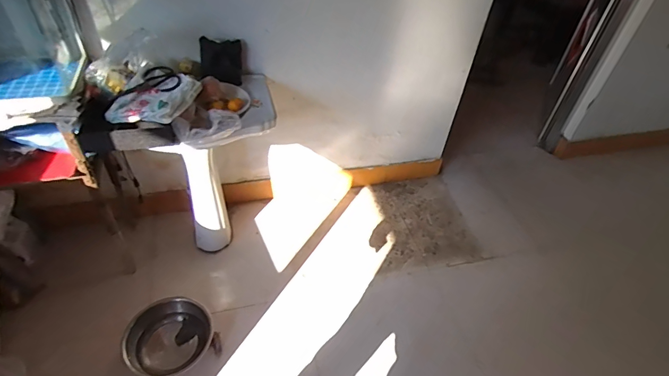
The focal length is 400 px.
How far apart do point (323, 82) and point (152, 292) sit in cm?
124.3

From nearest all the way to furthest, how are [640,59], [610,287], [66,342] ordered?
1. [610,287]
2. [66,342]
3. [640,59]

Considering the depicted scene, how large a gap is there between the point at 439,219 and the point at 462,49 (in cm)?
89.5

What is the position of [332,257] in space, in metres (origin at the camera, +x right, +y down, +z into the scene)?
(-0.009, 0.346, 1.975)

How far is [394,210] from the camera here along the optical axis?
7.381ft

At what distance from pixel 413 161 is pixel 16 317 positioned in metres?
2.02

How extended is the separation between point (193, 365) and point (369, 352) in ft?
2.21

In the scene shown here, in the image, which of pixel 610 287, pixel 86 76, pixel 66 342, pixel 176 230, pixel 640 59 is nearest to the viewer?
pixel 86 76

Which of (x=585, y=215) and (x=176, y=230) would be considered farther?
(x=585, y=215)

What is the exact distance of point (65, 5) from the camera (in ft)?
3.93

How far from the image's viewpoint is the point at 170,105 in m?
1.25

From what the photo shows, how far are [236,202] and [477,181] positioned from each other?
153.6 centimetres

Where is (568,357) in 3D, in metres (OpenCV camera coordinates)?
(0.819, 0.594, 1.385)

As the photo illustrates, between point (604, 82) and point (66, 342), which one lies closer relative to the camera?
point (66, 342)

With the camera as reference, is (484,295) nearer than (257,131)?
No

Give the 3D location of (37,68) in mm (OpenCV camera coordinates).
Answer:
(-960, -388, 1281)

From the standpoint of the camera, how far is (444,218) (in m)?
2.21

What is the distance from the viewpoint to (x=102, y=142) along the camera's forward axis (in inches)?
48.44

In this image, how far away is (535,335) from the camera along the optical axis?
1478 mm

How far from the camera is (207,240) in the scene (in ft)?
6.25

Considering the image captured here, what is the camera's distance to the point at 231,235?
1.97m

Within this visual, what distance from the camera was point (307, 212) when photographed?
2185 millimetres

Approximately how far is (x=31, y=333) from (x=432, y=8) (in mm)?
2123
